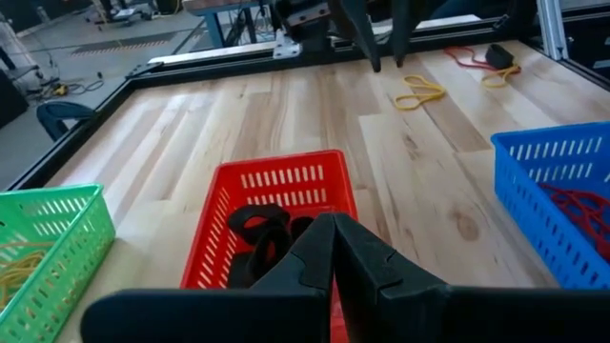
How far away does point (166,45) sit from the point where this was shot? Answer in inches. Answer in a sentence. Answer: Measured from the camera, point (166,45) is 154.1 in away.
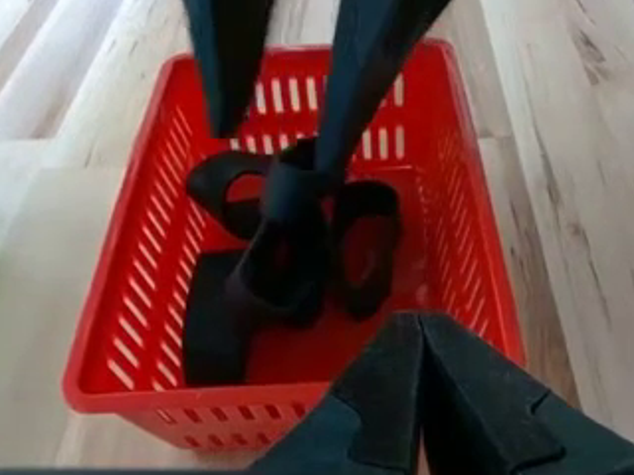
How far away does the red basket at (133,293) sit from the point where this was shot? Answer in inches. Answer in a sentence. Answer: Measured from the camera, the red basket at (133,293) is 7.7 in away.
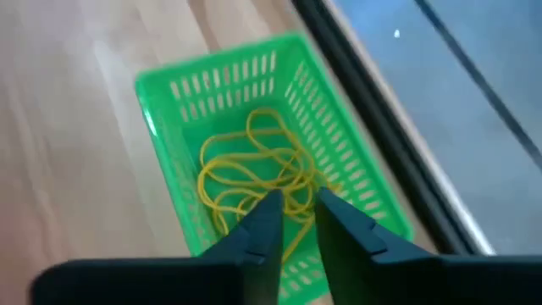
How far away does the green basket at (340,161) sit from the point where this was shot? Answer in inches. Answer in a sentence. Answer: Measured from the camera, the green basket at (340,161) is 7.4 in away.
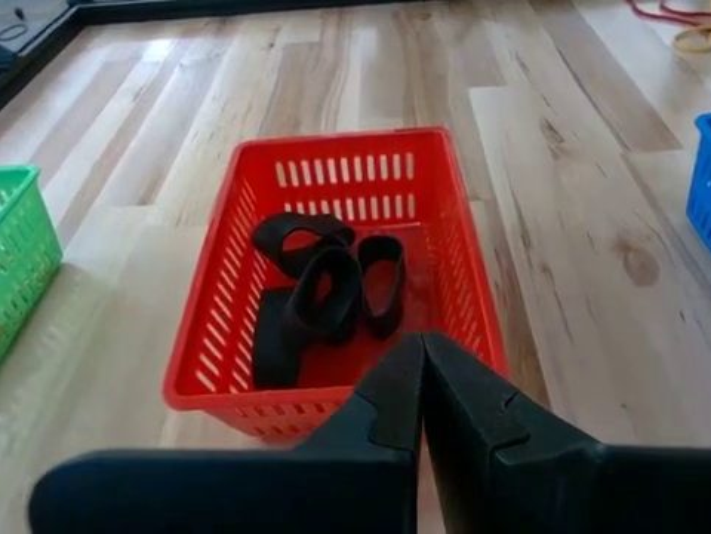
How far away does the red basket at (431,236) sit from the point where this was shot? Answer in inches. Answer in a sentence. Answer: Measured from the camera, the red basket at (431,236) is 10.4 in away.
